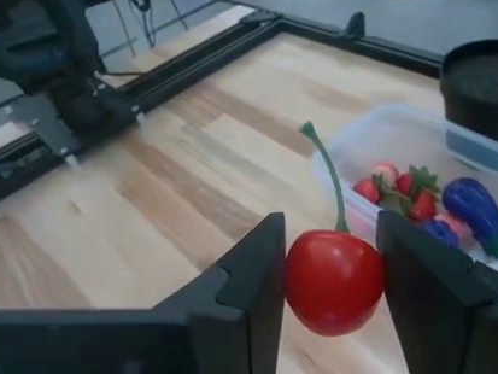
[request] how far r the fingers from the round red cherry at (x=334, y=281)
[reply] About 2.2 centimetres.
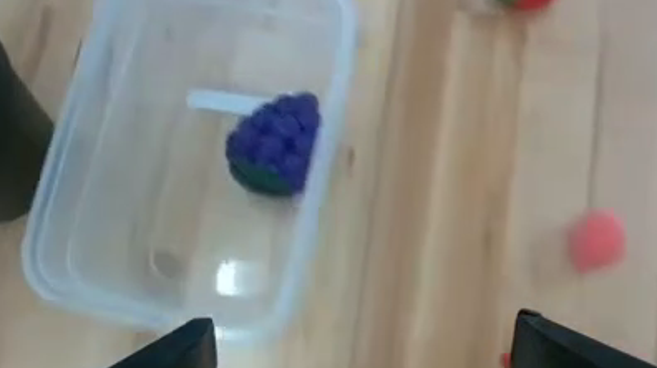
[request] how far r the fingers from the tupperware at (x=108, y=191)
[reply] About 25.6 centimetres.
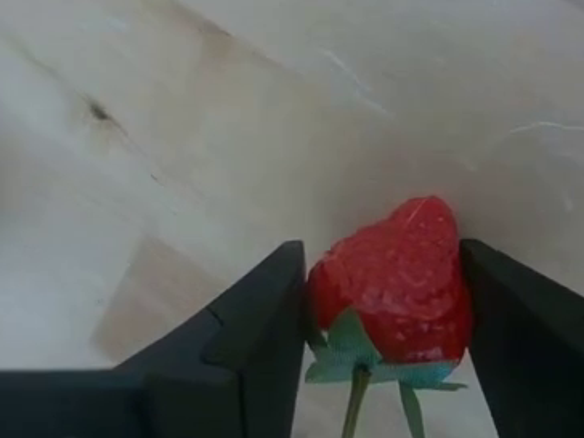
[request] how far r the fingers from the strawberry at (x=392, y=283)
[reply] About 2.0 centimetres.
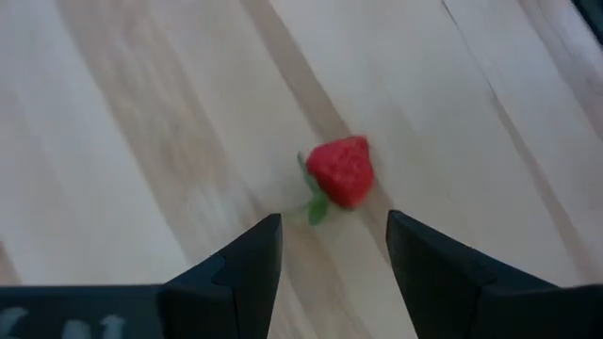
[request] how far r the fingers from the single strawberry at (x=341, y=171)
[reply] About 2.9 centimetres.
